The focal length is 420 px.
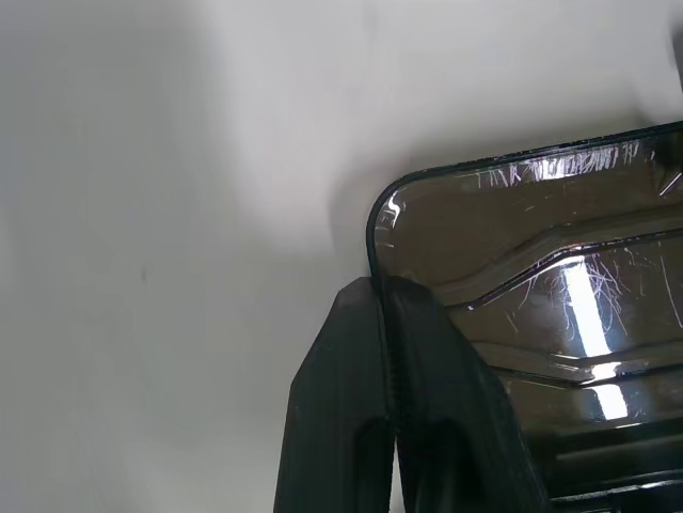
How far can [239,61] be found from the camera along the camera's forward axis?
10.1 cm

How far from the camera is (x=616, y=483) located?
0.105 metres

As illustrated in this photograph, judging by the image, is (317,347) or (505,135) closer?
(317,347)

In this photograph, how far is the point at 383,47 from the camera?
0.101 m

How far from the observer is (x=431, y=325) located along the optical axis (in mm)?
73

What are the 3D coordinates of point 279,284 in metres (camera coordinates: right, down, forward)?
(-0.016, 0.007, 0.105)

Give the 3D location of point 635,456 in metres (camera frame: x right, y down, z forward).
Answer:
(0.074, 0.050, 0.105)

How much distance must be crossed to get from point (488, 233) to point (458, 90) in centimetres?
3.5

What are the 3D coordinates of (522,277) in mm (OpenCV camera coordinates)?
(44, 5, 103)

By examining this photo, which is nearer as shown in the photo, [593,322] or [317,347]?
[317,347]

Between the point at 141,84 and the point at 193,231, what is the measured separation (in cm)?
3.7

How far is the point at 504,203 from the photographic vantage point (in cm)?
10.1

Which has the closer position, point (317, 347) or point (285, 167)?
point (317, 347)

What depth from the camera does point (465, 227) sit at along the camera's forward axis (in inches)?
3.96

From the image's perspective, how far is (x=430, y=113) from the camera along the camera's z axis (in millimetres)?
101

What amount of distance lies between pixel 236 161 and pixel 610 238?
0.094m

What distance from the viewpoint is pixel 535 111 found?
0.101 meters

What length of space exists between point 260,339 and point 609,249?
0.294 feet

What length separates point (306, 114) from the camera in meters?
0.102

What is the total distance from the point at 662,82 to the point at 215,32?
11.0 cm

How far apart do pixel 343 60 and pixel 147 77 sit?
47 mm
